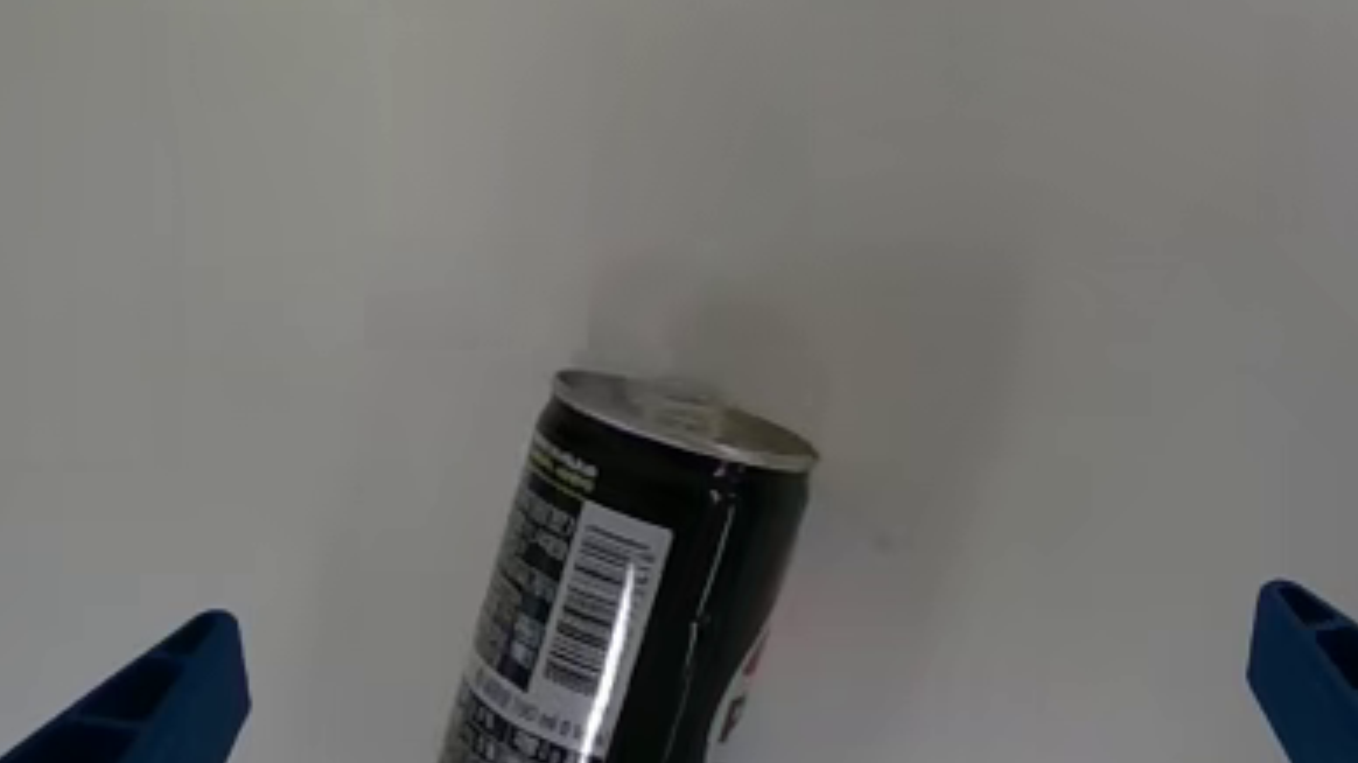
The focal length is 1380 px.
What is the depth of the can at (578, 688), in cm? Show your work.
Real size: about 4.7 cm
Opposite edges: (471, 655), (729, 735)
Size in the image = sqrt((729 - 471)^2 + (735 - 655)^2) = 270 px
Distance = focal length * real size / size in the image = 1380 * 4.7 / 270 = 24.0 cm
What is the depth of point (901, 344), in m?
0.273
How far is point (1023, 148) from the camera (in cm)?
26.9
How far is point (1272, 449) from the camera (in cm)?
25.8
